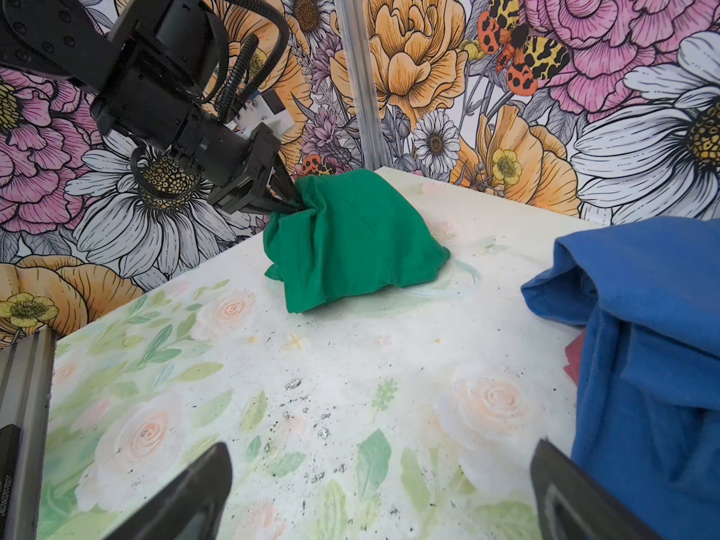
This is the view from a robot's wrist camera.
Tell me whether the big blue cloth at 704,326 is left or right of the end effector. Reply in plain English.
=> To bring the tool in line with the big blue cloth at 704,326, nudge it right.
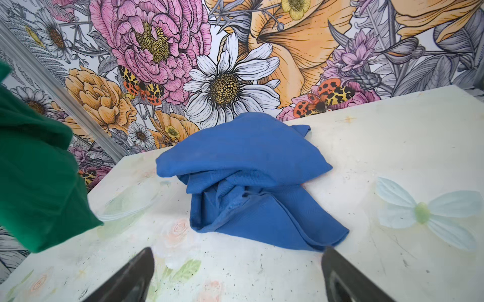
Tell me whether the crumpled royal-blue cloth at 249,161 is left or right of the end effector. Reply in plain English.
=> To bring the tool in line with the crumpled royal-blue cloth at 249,161, nudge it right.
